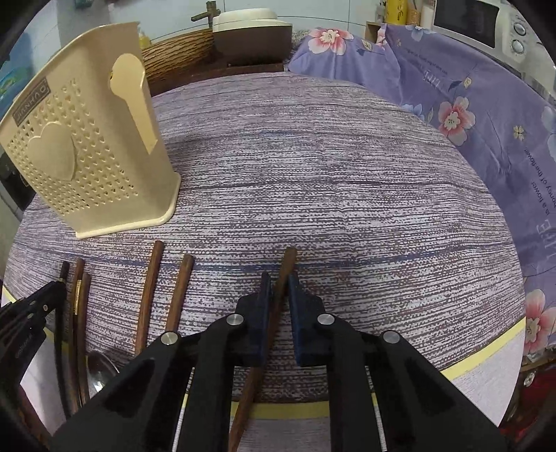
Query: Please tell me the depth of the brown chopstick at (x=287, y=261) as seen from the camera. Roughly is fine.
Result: 14 cm.
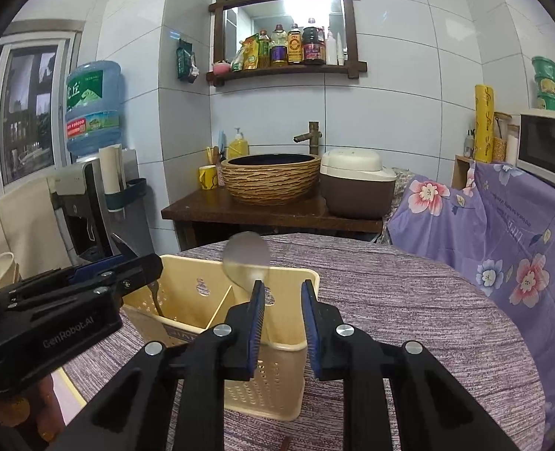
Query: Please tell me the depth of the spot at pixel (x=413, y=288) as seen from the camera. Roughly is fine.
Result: 34 cm.
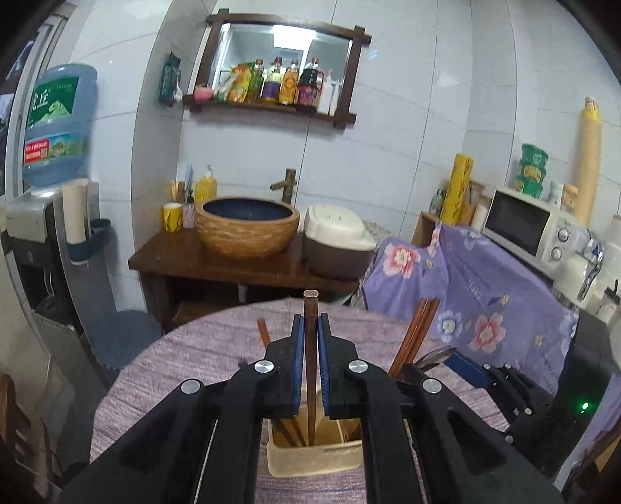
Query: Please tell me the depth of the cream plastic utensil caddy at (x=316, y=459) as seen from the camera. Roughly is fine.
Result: 18 cm.
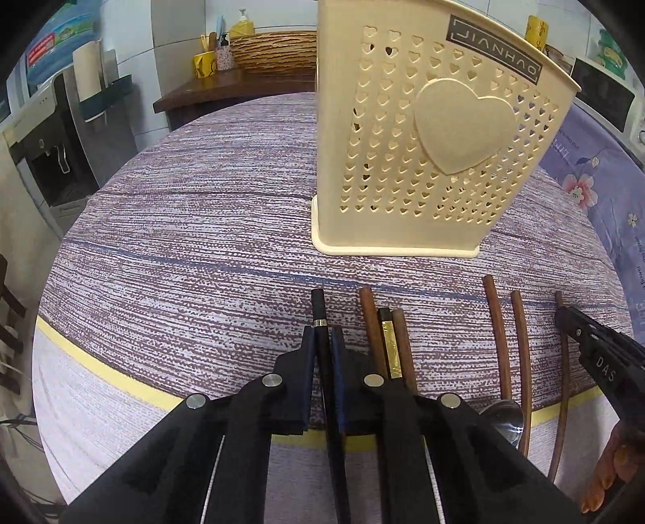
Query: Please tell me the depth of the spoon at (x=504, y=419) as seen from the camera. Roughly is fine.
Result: 8 cm.
